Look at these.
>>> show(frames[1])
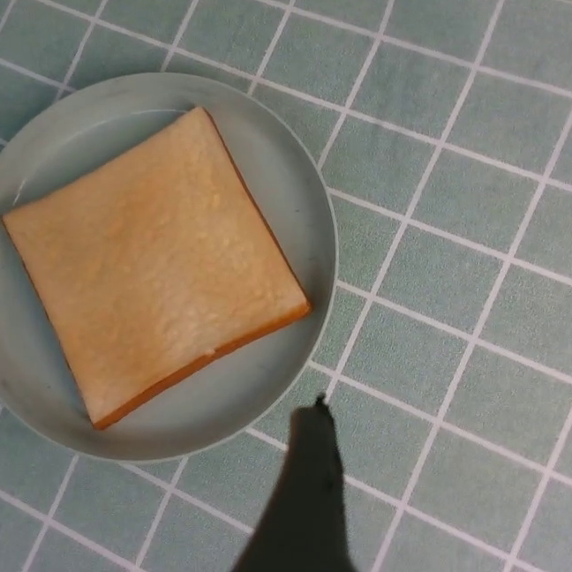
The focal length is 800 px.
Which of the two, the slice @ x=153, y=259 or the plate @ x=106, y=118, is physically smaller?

slice

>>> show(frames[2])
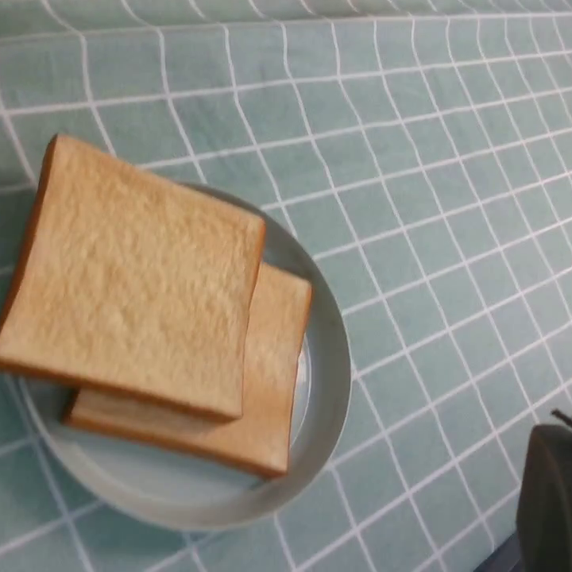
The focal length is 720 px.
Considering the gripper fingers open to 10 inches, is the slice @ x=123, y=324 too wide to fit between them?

No

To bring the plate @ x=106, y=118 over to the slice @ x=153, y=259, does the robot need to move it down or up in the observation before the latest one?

down

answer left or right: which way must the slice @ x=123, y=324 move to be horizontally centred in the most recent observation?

right

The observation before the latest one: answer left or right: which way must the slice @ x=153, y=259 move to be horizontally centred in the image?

right

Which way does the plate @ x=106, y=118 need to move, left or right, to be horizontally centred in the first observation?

right

